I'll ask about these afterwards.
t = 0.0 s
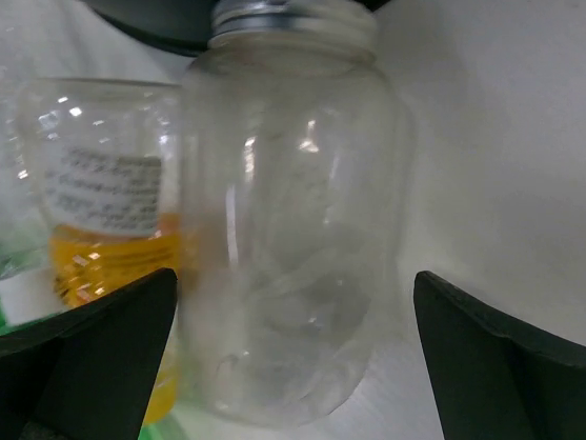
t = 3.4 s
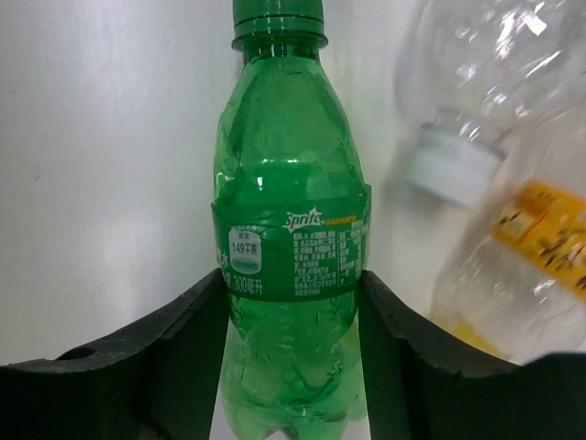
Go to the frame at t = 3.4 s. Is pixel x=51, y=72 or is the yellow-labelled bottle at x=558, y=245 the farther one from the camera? Pixel x=51, y=72
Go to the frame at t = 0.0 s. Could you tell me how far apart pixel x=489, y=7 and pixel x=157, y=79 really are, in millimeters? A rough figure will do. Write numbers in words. One hundred forty millimetres
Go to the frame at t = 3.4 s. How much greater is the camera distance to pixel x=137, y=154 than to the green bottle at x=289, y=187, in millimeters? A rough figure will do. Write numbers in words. Fifty-six millimetres
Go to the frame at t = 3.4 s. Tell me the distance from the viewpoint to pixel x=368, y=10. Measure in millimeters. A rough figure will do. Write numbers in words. One hundred sixty-six millimetres
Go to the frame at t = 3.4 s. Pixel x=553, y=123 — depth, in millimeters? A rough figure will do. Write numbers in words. One hundred seventy-six millimetres
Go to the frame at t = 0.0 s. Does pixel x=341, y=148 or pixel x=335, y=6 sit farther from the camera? Pixel x=341, y=148
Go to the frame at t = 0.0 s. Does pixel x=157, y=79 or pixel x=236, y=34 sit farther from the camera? Pixel x=157, y=79
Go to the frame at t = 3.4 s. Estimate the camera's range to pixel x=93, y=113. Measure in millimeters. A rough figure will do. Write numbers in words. One hundred seventy-one millimetres
